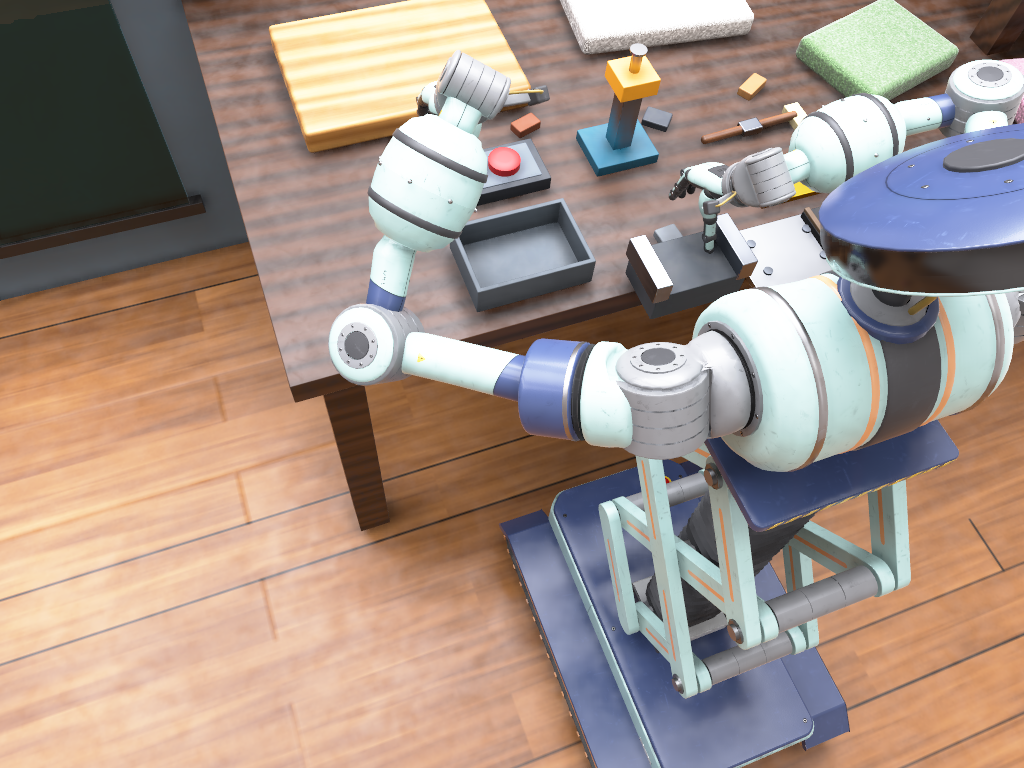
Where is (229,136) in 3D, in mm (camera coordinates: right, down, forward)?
(-503, -441, 1502)

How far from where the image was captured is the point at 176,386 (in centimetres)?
212.3

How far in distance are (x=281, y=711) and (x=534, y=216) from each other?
114.9 centimetres

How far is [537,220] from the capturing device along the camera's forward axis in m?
1.418

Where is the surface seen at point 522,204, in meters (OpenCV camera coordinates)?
(0.018, -0.312, 1.463)

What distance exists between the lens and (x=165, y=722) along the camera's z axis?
1.735 metres

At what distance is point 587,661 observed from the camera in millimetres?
1713

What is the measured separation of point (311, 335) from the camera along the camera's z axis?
130.5 centimetres

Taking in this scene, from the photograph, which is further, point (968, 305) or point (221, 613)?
point (221, 613)

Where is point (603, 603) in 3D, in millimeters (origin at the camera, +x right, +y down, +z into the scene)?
(186, 445, 1711)

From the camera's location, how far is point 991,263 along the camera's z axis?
1.977ft

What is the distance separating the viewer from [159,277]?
2.286m

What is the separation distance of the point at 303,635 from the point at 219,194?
3.721 feet

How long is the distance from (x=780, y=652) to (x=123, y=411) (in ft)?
5.261

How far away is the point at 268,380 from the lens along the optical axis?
2.147 metres

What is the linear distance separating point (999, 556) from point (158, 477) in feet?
6.624

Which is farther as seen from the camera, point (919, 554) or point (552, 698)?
point (919, 554)

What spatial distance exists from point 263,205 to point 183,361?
2.884 feet

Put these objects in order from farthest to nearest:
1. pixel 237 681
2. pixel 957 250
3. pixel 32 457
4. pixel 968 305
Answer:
pixel 32 457
pixel 237 681
pixel 968 305
pixel 957 250

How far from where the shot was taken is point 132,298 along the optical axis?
224.7 centimetres

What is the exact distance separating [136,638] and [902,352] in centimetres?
165.0

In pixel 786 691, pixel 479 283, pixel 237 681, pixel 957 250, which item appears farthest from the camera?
pixel 237 681

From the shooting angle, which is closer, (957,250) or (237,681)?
(957,250)
